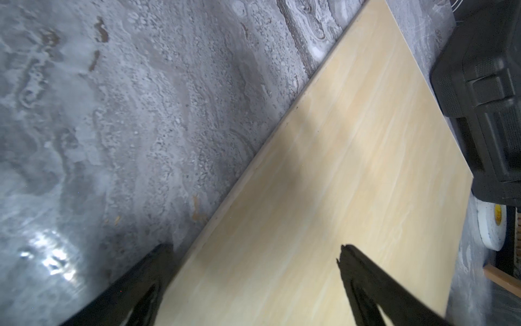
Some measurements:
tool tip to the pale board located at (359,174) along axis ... 2.6 inches
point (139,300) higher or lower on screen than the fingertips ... lower
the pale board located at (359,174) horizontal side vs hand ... right
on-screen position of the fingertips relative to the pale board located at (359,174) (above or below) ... below
